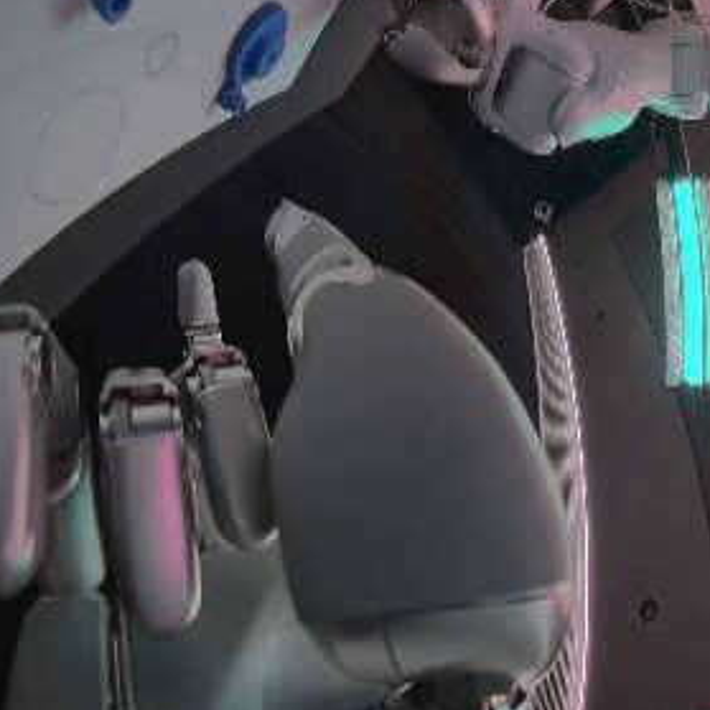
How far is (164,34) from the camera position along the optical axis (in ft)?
0.420

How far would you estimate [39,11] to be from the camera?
5.3 centimetres

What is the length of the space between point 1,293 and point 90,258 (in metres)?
0.103

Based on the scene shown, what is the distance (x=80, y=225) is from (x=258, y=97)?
0.213 m

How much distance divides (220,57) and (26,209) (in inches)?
6.06

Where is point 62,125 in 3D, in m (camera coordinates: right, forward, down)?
(-0.131, 0.105, -0.085)

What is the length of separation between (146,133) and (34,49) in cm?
12.8

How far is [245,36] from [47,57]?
0.156m

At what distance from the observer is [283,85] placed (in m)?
0.344

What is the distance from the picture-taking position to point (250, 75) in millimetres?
221

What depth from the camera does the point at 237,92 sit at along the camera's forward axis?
9.09 inches

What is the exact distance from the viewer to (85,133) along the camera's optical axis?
0.124 meters

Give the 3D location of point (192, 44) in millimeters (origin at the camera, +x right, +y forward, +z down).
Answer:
(-91, 155, -149)

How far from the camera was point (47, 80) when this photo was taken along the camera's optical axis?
0.081 metres

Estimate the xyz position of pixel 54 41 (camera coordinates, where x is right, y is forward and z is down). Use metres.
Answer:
(-0.097, 0.066, -0.086)

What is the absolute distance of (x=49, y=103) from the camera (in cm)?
9.0

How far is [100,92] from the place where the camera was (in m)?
0.116
